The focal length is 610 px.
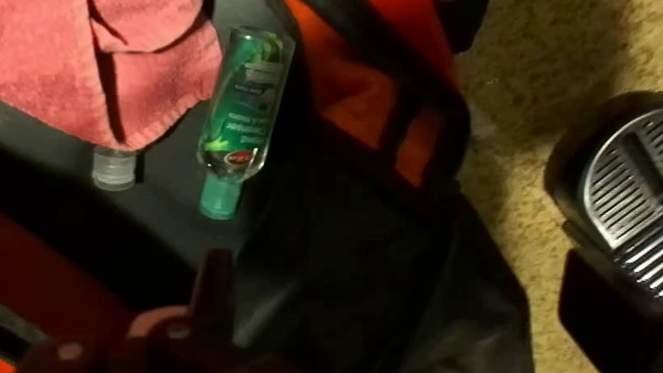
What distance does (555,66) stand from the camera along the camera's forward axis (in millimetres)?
405

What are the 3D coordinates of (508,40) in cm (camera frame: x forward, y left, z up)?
(39.0, -10.9, 9.1)

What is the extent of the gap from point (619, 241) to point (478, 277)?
0.13 meters

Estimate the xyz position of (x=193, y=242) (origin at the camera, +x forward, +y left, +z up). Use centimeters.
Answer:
(39.4, 9.2, -3.7)

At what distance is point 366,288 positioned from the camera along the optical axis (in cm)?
31.1

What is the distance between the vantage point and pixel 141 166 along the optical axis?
363mm

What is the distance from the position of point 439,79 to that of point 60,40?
0.577ft

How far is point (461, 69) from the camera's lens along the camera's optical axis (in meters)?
0.39

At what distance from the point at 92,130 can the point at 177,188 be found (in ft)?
0.29

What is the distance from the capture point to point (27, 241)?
306 mm

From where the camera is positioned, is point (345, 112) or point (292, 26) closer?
point (345, 112)

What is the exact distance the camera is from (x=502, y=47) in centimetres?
39.2

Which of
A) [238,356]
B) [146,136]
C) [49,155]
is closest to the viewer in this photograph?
[238,356]

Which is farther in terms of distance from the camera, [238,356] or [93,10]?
[93,10]

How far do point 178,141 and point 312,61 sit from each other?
9.7cm

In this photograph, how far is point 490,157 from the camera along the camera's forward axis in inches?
16.75

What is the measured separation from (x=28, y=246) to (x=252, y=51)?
154mm

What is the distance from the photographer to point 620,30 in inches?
15.91

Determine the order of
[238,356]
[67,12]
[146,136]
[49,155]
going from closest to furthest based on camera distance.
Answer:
[238,356] < [67,12] < [146,136] < [49,155]

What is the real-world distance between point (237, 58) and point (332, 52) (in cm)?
5.3

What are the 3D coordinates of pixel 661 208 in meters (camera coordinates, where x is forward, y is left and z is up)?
(0.402, -0.209, -0.014)

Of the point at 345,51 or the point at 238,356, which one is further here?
the point at 345,51

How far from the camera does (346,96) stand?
30.3 centimetres
